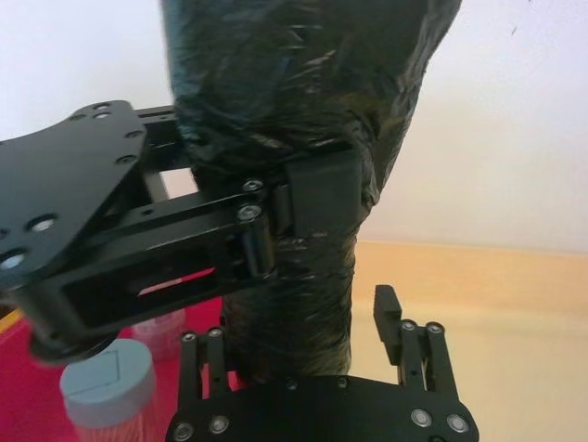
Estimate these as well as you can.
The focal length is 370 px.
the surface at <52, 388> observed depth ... 29 cm
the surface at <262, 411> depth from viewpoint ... 9 cm
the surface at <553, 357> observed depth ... 34 cm
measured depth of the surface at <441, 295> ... 39 cm
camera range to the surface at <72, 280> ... 7 cm
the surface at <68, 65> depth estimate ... 41 cm
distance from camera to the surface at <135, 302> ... 8 cm
